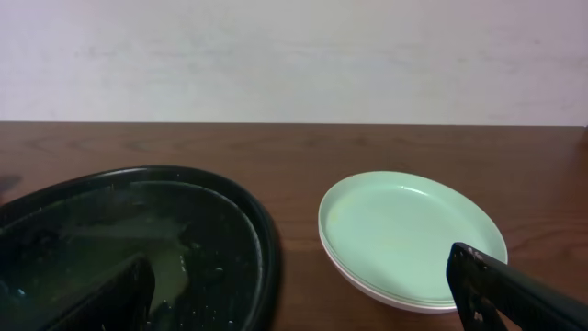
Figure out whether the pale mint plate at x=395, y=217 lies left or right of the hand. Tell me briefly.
Right, I think.
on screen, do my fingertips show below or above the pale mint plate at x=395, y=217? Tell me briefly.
The fingertips appear below the pale mint plate at x=395, y=217 in the 2D image.
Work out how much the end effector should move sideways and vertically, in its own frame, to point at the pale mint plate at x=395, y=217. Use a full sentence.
It's 4.7 in to the right and 5.1 in down in the gripper's frame.
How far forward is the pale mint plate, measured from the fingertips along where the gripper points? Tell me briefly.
About 8.7 in, forward only.
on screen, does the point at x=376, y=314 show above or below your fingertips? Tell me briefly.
The point at x=376, y=314 appears below the fingertips in the photo.
